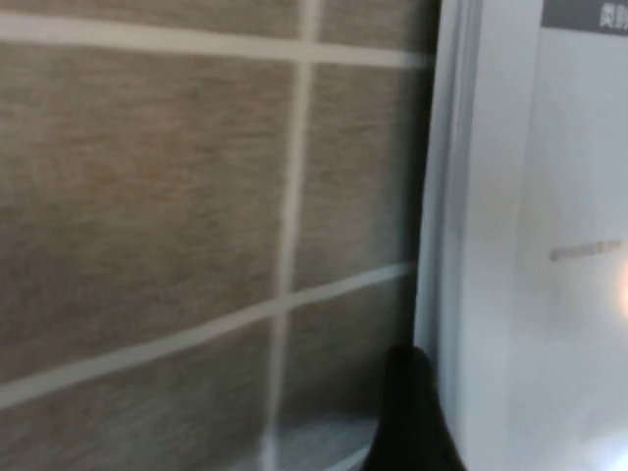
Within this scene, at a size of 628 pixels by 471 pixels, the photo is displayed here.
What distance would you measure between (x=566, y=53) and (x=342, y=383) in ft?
0.26

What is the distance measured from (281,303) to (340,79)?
39 mm

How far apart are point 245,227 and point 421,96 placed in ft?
0.15

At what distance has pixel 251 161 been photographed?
0.296 ft

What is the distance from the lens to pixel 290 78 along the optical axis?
92 millimetres

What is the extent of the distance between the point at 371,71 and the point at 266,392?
0.191 ft

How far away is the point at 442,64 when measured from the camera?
0.10 m

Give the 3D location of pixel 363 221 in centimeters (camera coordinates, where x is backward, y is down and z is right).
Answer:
(-10.9, -0.4, 1.0)

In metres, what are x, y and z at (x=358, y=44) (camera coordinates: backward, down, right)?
(-0.099, -0.033, 0.008)

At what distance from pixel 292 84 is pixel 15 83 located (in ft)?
0.13

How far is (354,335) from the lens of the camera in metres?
0.11

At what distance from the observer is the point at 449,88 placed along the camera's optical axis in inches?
4.14

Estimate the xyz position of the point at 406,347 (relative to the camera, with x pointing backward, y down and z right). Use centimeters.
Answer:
(-11.0, 1.9, 1.8)

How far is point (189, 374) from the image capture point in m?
0.09

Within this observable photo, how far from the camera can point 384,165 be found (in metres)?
0.11

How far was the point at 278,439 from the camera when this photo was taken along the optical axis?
10.7 cm

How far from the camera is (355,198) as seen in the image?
0.11 m

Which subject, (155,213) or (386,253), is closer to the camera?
(155,213)

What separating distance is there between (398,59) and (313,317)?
1.91 inches
